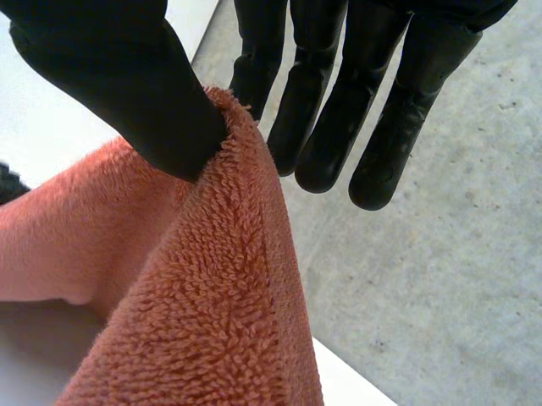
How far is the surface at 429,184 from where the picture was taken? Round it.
62 cm

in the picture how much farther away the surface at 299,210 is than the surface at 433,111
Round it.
12 cm

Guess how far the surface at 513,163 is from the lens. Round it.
56 cm

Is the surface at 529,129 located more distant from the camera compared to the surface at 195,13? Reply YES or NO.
NO

